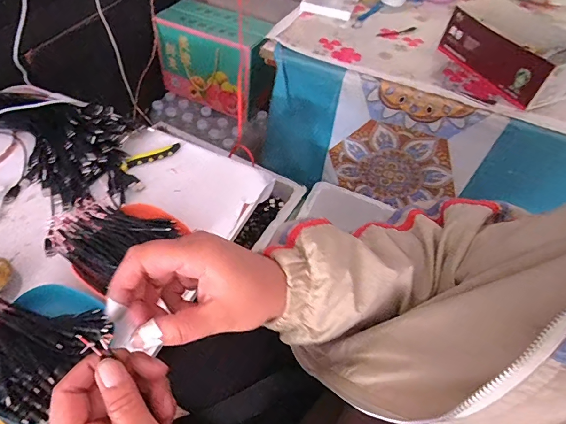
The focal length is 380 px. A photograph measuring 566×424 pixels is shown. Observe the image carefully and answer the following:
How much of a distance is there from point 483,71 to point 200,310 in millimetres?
786

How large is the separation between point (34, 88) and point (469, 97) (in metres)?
0.865

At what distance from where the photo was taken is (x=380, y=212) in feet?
3.252

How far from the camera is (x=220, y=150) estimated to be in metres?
1.087

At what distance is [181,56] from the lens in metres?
1.064

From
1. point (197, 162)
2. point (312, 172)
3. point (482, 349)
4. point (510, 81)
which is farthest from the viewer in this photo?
point (312, 172)

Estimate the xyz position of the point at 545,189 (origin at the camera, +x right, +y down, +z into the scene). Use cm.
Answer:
(51.7, -4.5, 80.0)

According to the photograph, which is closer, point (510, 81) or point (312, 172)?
point (510, 81)

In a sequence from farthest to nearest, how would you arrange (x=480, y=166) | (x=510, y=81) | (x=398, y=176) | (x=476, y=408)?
(x=398, y=176), (x=480, y=166), (x=510, y=81), (x=476, y=408)

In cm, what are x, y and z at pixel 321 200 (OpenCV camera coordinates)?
(9.4, -3.0, 97.7)

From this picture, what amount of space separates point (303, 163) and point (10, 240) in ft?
2.307

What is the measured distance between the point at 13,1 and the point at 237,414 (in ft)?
2.565

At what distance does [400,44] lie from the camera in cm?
87.9

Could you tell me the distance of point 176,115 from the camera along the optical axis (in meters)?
1.161

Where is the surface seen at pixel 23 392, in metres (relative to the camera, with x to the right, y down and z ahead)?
(-0.251, 0.174, 0.342)

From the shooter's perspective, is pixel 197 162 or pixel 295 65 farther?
pixel 295 65

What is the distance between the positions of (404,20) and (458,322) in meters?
0.915

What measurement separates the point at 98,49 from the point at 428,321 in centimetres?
100.4

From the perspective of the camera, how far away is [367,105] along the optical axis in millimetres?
815

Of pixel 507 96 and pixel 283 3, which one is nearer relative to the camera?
pixel 507 96

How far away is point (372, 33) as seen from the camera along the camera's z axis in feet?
2.969

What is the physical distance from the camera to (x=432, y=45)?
879 millimetres

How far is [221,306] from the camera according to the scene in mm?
252
